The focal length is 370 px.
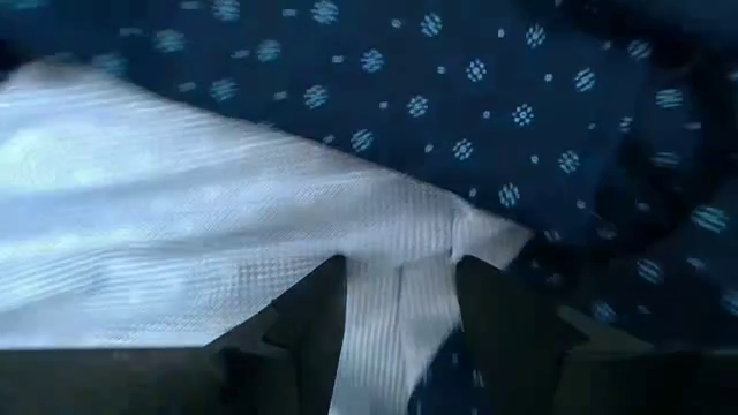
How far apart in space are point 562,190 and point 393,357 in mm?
64

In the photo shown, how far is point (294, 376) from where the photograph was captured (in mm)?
55

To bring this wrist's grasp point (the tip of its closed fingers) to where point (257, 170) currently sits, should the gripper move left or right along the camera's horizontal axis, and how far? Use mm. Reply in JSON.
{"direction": "left", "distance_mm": 42}

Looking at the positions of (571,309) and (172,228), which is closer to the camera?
(571,309)

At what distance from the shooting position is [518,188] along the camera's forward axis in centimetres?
9.6

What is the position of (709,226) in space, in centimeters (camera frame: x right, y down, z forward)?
(8.0, 0.4, 8.7)

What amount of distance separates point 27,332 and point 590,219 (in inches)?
6.21

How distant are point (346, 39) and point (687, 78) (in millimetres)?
85

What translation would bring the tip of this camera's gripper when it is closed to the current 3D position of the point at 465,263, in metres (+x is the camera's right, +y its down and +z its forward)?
(0.015, -0.005, -0.010)

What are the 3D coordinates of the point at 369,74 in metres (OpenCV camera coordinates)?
(-0.001, -0.035, 0.096)

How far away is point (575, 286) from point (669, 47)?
0.063m

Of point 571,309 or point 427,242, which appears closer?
point 571,309

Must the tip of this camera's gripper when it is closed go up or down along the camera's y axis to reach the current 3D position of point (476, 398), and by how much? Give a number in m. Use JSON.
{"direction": "down", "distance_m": 0.031}

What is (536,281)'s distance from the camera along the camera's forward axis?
97mm

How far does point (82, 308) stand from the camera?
10.5cm

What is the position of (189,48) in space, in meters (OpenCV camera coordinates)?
(-0.047, -0.042, 0.096)

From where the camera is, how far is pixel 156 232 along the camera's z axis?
104 mm

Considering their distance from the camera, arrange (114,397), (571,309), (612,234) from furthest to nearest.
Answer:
(612,234) > (571,309) > (114,397)

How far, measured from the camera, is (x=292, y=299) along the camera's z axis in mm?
75

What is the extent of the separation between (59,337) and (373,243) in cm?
9.3

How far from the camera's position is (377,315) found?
4.15 inches

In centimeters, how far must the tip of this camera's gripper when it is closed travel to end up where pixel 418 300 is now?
0.8

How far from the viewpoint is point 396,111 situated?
0.320 feet

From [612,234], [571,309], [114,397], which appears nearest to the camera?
[114,397]

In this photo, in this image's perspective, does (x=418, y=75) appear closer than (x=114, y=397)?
No

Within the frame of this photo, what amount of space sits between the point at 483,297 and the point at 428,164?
0.036 m

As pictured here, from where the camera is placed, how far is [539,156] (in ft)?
0.313
